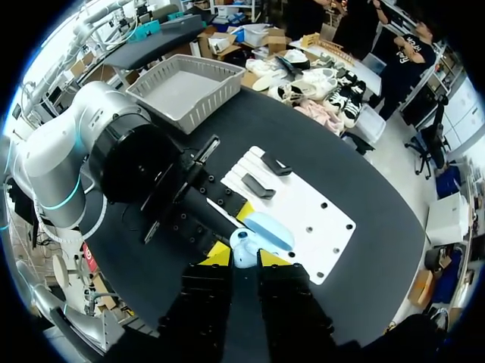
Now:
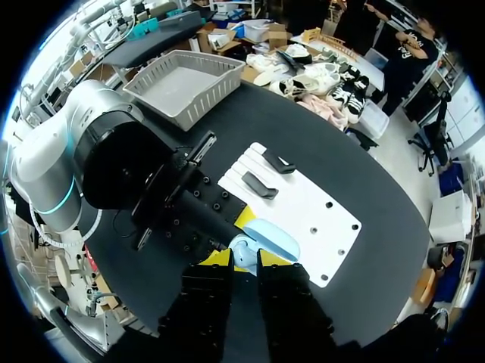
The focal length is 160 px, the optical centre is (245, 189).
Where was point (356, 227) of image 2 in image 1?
[350, 226]
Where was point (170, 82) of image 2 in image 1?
[171, 85]
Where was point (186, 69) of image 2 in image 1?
[187, 74]
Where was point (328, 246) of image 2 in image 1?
[323, 245]
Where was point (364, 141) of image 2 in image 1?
[361, 145]
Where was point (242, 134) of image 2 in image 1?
[241, 137]
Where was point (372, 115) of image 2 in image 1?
[369, 119]
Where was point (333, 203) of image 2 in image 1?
[327, 203]
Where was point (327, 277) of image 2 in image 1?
[323, 275]
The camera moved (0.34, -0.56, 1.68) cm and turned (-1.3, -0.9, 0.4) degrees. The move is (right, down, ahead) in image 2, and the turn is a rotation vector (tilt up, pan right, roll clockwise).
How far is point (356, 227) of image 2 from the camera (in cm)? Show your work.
Same point in image 1: (350, 226)
Lens distortion: too large to triangulate
Depth ~ 26.6 cm
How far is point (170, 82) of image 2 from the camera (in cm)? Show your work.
Same point in image 1: (171, 85)
Lens distortion: too large to triangulate
Depth ~ 42.2 cm
